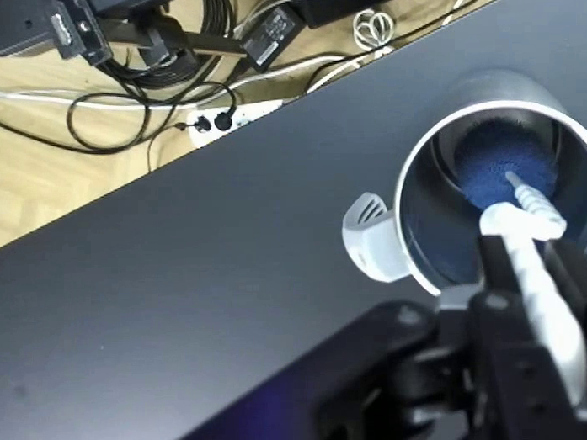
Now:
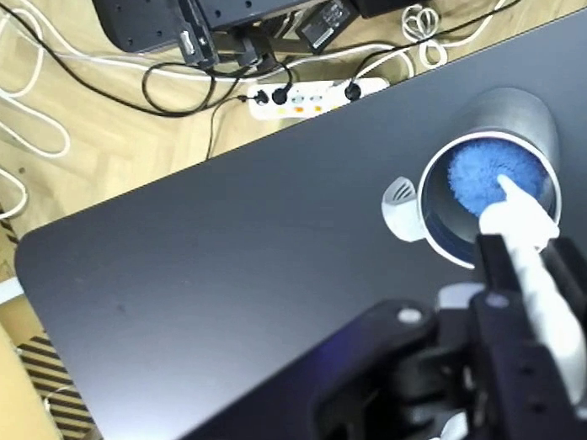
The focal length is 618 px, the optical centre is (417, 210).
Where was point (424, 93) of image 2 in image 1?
[388, 82]
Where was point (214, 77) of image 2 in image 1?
[148, 106]
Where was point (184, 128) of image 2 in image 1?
[119, 165]
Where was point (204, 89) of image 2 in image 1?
[138, 120]
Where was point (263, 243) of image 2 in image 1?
[196, 290]
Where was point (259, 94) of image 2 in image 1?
[200, 120]
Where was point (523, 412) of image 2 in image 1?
on the gripper
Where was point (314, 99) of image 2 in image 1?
hidden
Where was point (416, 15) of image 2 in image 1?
[368, 21]
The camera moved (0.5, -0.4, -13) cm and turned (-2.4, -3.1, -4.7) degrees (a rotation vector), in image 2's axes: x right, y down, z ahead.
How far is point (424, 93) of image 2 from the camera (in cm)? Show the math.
Same point in image 1: (388, 82)
Lens distortion: small
Without the rotation = (388, 82) rotated by (2.4, 3.1, 4.7) degrees = (433, 54)
Disparity in y = 54 − 93 = -39 px
Pixels from centre = 54 − 210 = -156 px
Depth = (focal length × move down − pixels from centre × move ahead) ÷ disparity = (618 × (-0.4) − (-156) × (-13)) ÷ (-39) = (-247.2 − 2028) ÷ (-39) = -2275.2 ÷ (-39) = 58.3 cm
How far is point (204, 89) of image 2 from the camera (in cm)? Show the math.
Same point in image 1: (138, 120)
Lens distortion: small
Without the rotation = (138, 120) rotated by (2.4, 3.1, 4.7) degrees = (185, 75)
Disparity in x = 185 − 204 = -19 px
Pixels from centre = 185 − 417 = -232 px
Depth = (focal length × move right − pixels from centre × move ahead) ÷ disparity = (618 × 0.5 − (-232) × (-13)) ÷ (-19) = (309 − 3016) ÷ (-19) = -2707 ÷ (-19) = 142.5 cm
